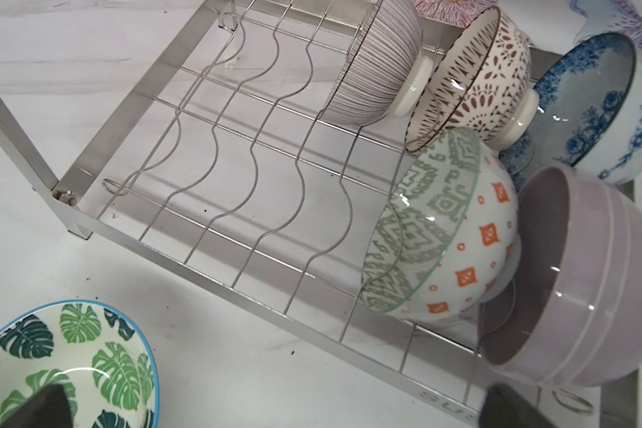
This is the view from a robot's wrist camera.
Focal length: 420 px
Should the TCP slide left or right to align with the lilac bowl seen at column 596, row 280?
right
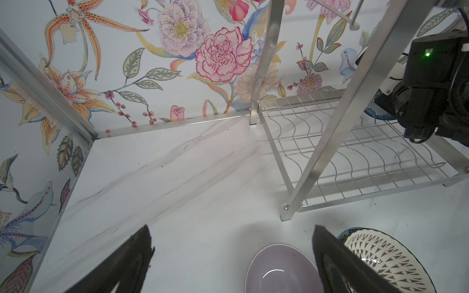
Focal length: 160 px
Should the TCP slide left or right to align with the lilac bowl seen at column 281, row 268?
right
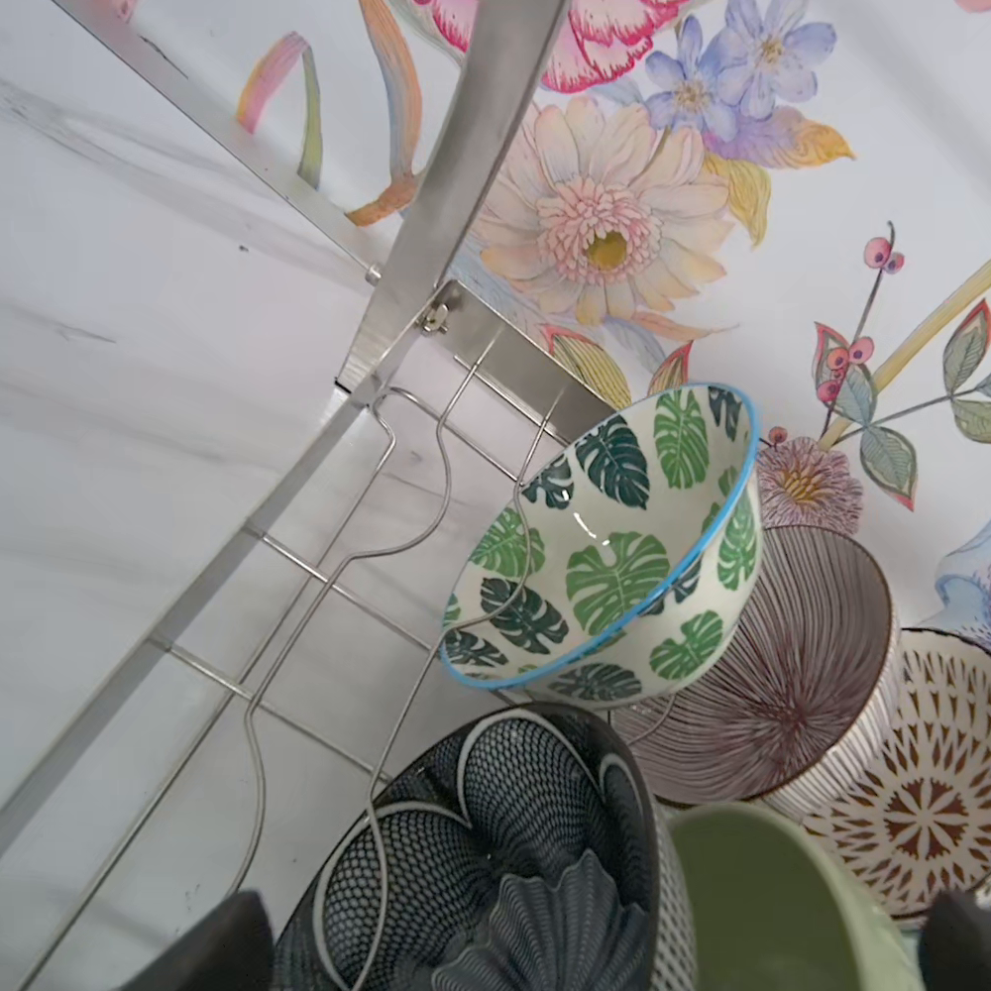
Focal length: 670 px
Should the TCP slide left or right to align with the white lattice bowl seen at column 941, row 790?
right
